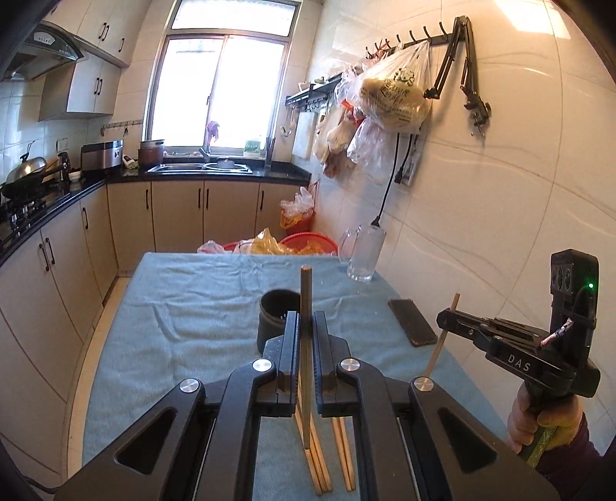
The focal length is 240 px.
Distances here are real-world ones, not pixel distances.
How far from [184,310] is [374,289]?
488 mm

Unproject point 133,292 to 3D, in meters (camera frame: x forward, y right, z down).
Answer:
(0.423, -0.387, 0.079)

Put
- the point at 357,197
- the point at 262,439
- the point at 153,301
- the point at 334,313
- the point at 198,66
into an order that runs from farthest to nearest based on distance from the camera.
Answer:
1. the point at 198,66
2. the point at 357,197
3. the point at 334,313
4. the point at 153,301
5. the point at 262,439

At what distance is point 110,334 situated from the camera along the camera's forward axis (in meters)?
0.309

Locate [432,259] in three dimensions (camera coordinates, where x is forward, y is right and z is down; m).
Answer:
(0.652, 0.386, 0.007)

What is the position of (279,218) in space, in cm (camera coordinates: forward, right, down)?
(164.2, -18.9, -26.7)

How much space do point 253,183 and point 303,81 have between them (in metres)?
1.116

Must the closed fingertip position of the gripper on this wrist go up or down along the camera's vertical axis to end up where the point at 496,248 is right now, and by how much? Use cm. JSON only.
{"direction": "up", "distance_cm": 5.5}

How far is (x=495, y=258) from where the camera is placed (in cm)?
44.6

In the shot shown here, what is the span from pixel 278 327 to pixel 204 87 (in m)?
2.122

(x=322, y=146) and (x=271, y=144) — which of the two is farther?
(x=271, y=144)

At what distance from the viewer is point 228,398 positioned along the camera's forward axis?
0.060m

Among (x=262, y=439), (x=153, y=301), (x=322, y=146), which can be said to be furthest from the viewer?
(x=322, y=146)

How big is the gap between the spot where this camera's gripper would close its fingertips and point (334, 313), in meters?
0.408

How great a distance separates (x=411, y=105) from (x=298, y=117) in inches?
54.81

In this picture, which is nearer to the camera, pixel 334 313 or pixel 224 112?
pixel 334 313

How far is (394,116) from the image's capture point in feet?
1.942

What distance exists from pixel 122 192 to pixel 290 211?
114.8 centimetres

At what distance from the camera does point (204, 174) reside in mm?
1335

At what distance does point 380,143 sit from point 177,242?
1.405 m

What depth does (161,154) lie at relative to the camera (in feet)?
4.867

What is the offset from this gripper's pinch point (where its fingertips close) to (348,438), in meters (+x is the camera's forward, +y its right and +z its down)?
(0.132, 0.061, 0.226)

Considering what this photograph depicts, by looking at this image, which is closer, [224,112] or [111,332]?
[111,332]

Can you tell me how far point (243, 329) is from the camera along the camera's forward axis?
0.428m

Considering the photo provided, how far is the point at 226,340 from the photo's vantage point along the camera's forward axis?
15.42 inches

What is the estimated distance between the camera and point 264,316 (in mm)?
342

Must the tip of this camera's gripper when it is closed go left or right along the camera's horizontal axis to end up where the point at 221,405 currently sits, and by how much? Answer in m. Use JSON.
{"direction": "left", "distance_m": 0.025}
